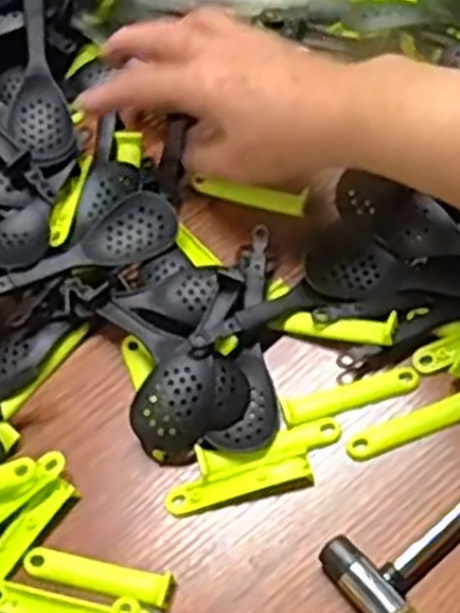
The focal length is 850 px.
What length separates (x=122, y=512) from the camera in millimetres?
437

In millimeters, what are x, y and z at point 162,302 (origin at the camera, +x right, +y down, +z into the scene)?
(-37, -2, 479)

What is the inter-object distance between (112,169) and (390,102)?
0.682 ft

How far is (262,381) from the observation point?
462mm

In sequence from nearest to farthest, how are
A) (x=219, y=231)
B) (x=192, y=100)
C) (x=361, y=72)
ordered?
1. (x=361, y=72)
2. (x=192, y=100)
3. (x=219, y=231)

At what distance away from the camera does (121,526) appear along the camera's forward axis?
433 millimetres

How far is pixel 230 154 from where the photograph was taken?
462mm

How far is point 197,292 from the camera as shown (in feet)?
1.571

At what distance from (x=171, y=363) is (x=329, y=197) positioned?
0.148 meters

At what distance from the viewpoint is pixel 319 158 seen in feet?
1.414

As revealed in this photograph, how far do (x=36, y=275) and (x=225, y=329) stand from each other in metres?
0.108

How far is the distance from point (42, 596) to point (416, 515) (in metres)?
0.189

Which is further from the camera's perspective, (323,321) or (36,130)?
(36,130)

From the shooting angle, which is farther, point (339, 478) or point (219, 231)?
point (219, 231)

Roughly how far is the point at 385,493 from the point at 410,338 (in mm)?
90

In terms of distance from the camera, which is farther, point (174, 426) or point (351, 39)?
point (351, 39)

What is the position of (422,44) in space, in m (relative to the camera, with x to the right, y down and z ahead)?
(0.119, -0.161, 0.521)

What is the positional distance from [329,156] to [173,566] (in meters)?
0.218

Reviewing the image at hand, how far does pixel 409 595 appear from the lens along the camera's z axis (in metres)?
0.400

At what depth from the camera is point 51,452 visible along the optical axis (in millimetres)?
441

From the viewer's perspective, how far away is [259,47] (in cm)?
46.4

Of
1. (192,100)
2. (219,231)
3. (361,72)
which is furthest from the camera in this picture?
(219,231)

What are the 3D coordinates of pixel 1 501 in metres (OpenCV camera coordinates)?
(-0.116, 0.099, 0.436)
